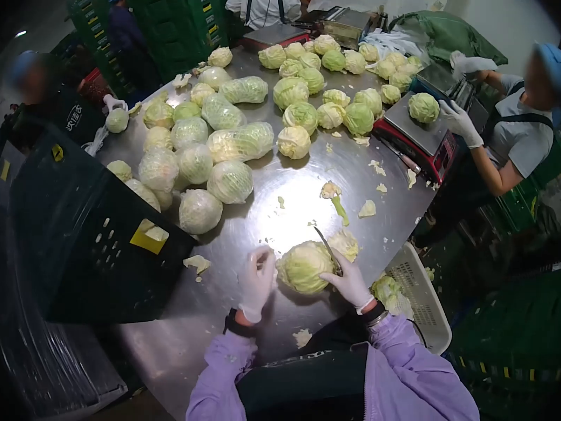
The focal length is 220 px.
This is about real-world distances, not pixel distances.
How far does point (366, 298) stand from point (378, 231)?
25.9 cm

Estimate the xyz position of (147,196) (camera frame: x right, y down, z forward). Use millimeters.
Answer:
(-342, -35, 480)

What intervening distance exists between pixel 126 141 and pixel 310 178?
0.833 metres

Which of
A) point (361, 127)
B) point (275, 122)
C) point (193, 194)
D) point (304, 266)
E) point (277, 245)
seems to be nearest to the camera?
point (304, 266)

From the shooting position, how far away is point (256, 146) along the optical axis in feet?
1.981

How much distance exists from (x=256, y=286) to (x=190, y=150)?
1.277 feet

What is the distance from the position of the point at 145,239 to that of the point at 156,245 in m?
0.045

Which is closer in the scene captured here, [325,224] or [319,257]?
[319,257]

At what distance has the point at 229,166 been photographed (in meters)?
0.542

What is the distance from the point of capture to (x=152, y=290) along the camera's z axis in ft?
1.510

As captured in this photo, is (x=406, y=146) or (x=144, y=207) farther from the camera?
(x=406, y=146)

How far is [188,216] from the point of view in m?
0.512

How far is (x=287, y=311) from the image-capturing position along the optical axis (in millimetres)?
522

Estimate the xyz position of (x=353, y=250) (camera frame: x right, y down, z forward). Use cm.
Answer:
(19.8, 10.8, 55.5)

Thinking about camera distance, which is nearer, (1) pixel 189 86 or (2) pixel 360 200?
(2) pixel 360 200

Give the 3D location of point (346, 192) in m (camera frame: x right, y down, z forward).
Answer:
(0.202, -0.053, 0.634)

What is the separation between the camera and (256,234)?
608 mm

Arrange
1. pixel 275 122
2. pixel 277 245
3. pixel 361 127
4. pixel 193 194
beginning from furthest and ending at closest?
pixel 275 122 > pixel 361 127 > pixel 277 245 > pixel 193 194

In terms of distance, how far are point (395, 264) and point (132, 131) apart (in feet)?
4.724

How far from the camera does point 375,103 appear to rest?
664 mm

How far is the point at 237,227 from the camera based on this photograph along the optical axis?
24.34 inches

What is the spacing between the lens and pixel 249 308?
373 mm

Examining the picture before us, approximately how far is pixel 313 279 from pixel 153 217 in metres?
0.393
